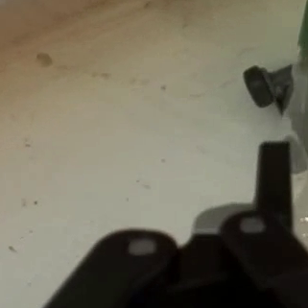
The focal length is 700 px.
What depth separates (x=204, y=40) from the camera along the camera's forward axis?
0.751ft

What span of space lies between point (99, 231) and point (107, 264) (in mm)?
133

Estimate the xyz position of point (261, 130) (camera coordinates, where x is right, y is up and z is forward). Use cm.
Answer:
(3.6, 0.8, 23.2)

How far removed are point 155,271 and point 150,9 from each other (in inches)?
5.24

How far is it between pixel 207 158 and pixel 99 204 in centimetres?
4.0

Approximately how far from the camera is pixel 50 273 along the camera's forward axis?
255 mm

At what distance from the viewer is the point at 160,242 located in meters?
0.121

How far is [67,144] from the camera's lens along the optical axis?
0.800 ft

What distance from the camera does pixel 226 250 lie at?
0.390 feet

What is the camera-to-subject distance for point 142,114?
0.780 ft

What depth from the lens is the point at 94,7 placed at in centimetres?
23.2

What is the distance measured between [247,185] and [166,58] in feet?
0.166

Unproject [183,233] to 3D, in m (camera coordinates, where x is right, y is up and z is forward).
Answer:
(0.011, -0.027, 0.244)

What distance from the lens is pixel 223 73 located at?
230mm

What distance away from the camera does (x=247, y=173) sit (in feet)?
0.774

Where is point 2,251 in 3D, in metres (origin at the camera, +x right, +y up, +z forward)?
(-0.049, -0.032, 0.256)
